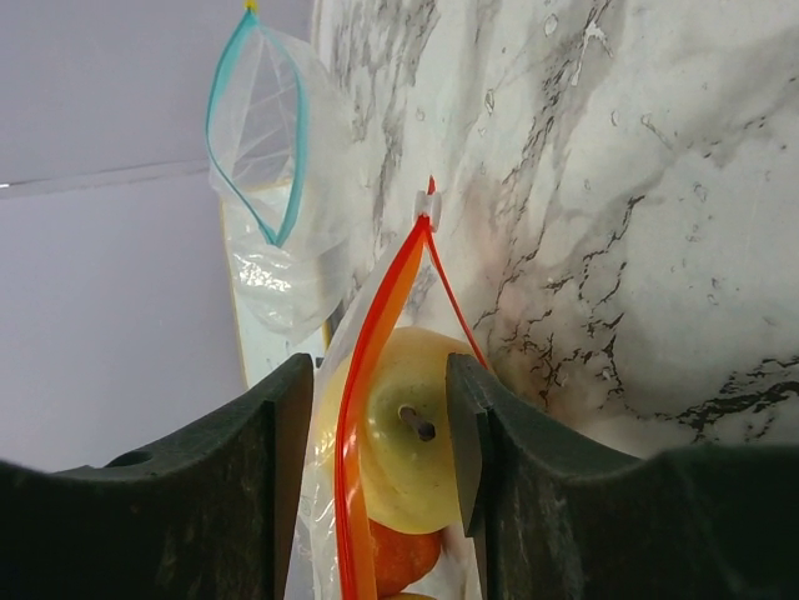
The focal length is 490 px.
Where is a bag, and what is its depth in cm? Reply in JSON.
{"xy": [279, 134], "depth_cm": 48.8}
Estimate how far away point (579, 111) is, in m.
0.130
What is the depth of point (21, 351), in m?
0.715
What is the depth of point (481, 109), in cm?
18.4
